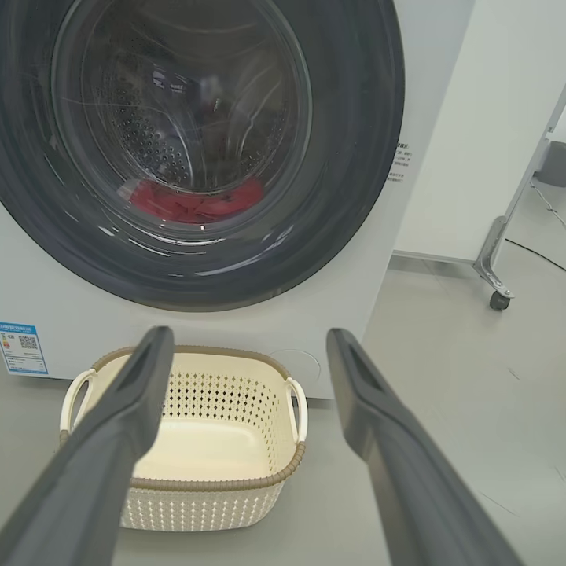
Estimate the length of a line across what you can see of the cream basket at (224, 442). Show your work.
True size: about 25.2 cm
Edge pixels: (194, 531), (256, 353)
Size in pixels = sqrt((256 - 194)^2 + (531 - 353)^2) = 188 px
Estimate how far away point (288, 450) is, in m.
0.513
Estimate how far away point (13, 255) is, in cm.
52.5
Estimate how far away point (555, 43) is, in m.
0.890
